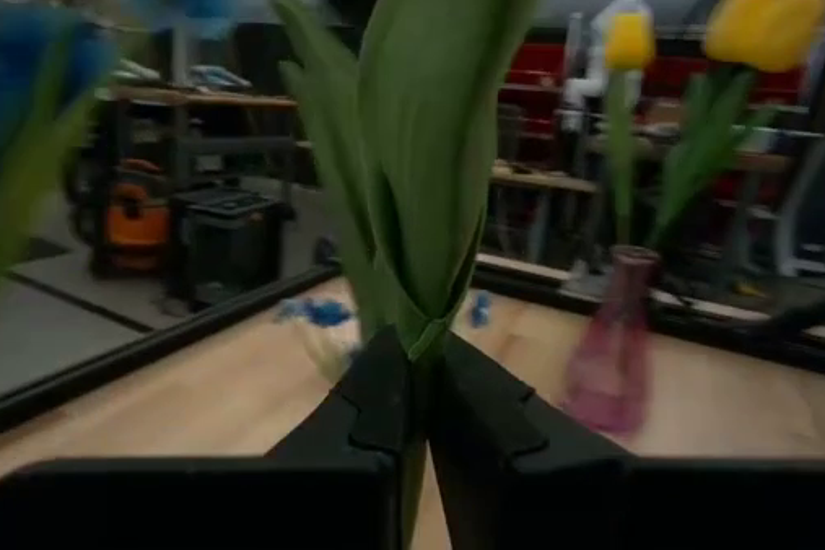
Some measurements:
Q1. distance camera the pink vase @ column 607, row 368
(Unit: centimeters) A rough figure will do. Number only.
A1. 42

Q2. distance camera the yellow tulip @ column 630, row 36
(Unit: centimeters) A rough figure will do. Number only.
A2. 41

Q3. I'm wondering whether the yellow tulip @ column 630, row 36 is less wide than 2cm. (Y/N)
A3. N

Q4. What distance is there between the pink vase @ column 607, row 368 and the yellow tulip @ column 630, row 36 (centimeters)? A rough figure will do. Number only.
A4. 26

